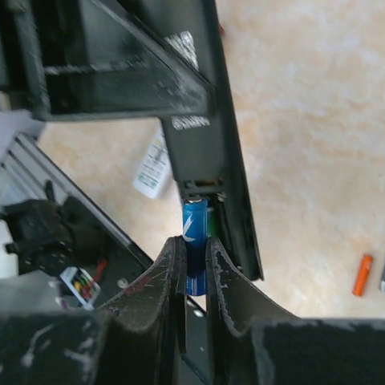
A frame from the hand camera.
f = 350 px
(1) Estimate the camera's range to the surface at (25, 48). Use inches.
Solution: That's 6.3 in.
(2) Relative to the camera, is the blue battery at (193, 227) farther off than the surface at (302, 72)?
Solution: no
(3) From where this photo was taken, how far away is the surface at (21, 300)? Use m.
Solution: The depth is 0.606 m.
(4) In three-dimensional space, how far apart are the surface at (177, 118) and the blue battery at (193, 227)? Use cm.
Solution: Looks like 5.8 cm.
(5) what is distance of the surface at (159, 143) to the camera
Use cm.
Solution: It's 48.4 cm away.
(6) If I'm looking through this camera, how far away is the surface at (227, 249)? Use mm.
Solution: The surface at (227, 249) sits about 185 mm away.
